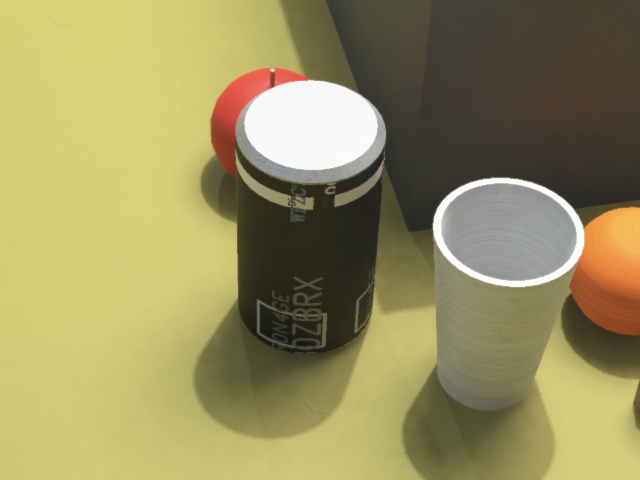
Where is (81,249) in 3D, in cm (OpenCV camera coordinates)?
(-12.1, 0.5, 78.8)

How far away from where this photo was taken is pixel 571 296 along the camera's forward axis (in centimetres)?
77.5

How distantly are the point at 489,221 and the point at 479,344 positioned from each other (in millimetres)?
58

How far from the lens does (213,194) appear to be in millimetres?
818

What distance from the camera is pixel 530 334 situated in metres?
0.679

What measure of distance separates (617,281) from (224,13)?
0.321m

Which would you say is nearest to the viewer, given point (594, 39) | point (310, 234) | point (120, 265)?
point (310, 234)

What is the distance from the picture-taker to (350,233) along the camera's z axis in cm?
68.7

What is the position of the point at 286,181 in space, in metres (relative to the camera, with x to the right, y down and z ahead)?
(-0.014, -0.025, 0.659)

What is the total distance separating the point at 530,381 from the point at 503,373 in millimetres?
27

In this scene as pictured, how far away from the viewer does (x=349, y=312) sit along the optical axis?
2.387ft

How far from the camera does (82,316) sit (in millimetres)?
757

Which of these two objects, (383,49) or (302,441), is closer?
(302,441)

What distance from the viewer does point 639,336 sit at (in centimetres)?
75.8

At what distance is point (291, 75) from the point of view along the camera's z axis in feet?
2.621

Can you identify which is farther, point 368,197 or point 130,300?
point 130,300

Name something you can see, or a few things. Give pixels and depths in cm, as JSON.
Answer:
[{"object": "cup", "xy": [491, 312], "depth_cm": 66.4}]

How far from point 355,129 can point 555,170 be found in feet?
0.521
